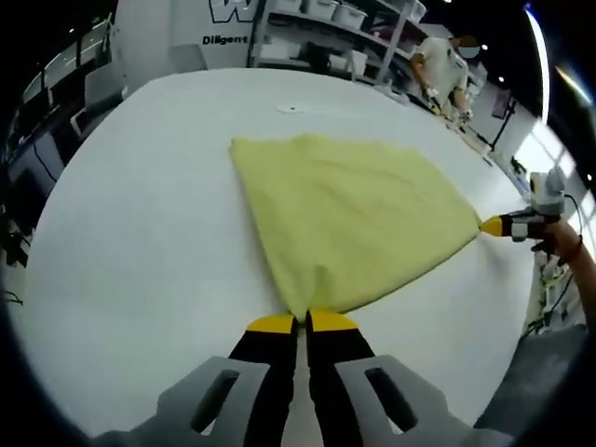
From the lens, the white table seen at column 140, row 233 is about 0.14 m away.
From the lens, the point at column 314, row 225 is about 0.17 m away.
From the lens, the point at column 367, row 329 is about 0.13 m away.
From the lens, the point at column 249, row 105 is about 0.34 m away.
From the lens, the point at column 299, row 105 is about 0.38 m away.
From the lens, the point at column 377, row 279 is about 0.15 m away.
